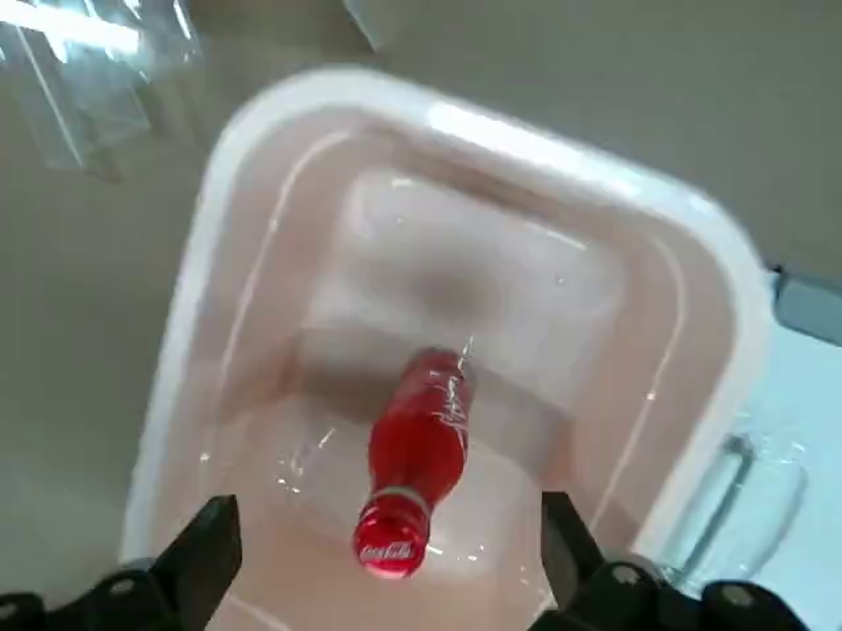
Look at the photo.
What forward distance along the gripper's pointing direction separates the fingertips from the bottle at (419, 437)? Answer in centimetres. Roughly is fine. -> 9 centimetres.
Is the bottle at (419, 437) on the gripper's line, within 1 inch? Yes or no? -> yes
